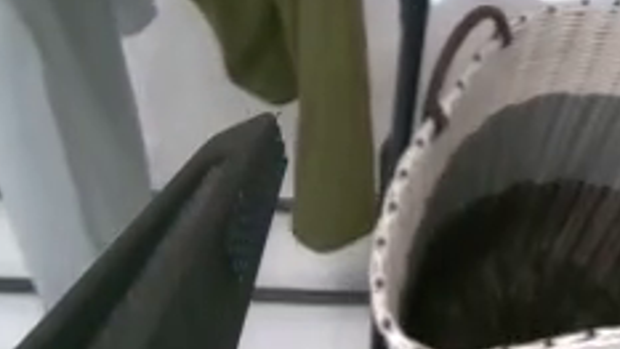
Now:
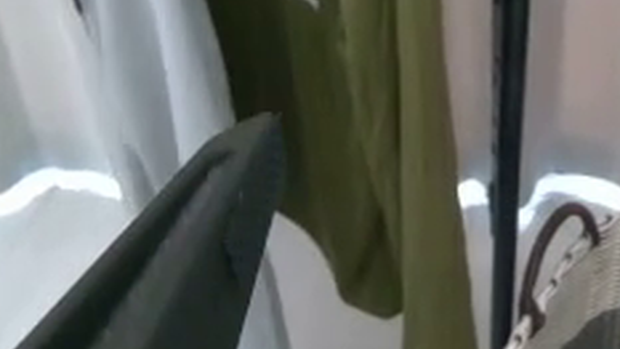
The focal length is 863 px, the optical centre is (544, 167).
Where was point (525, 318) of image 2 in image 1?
[428, 120]
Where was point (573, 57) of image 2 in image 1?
out of view
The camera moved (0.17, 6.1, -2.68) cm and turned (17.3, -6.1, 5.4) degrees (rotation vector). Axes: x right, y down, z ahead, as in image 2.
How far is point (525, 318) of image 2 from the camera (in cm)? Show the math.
Same point in image 1: (428, 120)
Lens distortion: small
Without the rotation = (428, 120) rotated by (-17.3, 6.1, -5.4) degrees = (528, 391)
Shift in y = 391 - 318 = 73 px
Pixels from centre = 391 - 167 = 224 px
Depth = (focal length × move down - pixels from centre × move ahead) / shift = (863 × 6.1 - 224 × (-2.68)) / 73 = (5264.3 - (-600.32)) / 73 = 5864.62 / 73 = 80.3 cm
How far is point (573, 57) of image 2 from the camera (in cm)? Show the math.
Same point in image 1: out of view, so can't triangulate
Depth ≈ 157.1 cm
